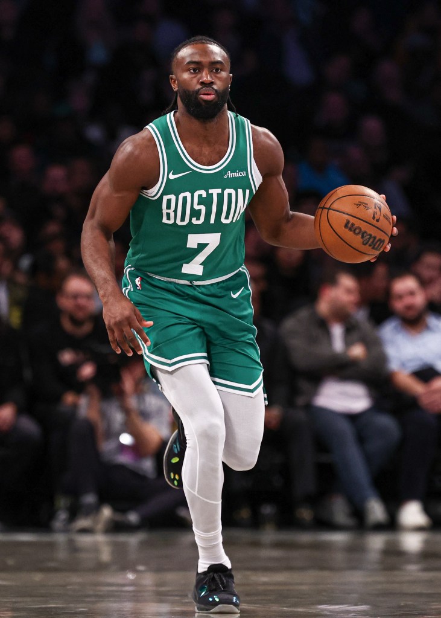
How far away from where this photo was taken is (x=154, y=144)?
8187 mm

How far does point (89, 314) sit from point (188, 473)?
284 inches

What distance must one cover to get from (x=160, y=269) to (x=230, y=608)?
147 cm

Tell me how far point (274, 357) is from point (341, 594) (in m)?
6.79

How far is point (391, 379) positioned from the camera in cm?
1578

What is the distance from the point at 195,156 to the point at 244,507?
7098 millimetres

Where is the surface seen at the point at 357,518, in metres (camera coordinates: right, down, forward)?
(0.99, 1.51, 15.20)

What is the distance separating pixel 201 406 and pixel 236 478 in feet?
23.4

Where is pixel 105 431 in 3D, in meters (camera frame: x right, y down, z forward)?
(-0.81, 0.86, 14.74)

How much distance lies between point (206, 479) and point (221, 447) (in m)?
0.14

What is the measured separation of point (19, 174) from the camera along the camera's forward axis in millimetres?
19750

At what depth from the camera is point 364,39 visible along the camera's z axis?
25.0 meters

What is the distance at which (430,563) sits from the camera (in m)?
10.9

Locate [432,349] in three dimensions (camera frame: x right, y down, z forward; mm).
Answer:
(1615, 308, 15969)

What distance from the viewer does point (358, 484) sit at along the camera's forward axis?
47.8 feet

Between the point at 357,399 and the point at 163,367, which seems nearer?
the point at 163,367

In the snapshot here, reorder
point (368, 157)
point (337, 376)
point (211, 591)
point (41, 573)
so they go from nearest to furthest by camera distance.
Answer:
point (211, 591) → point (41, 573) → point (337, 376) → point (368, 157)

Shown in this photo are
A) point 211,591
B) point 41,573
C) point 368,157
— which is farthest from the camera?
point 368,157

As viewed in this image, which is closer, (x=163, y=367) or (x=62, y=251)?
(x=163, y=367)

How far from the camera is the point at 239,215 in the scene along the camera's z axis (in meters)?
8.44

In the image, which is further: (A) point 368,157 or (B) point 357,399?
(A) point 368,157

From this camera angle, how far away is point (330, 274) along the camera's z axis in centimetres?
1565

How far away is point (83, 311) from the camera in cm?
1514
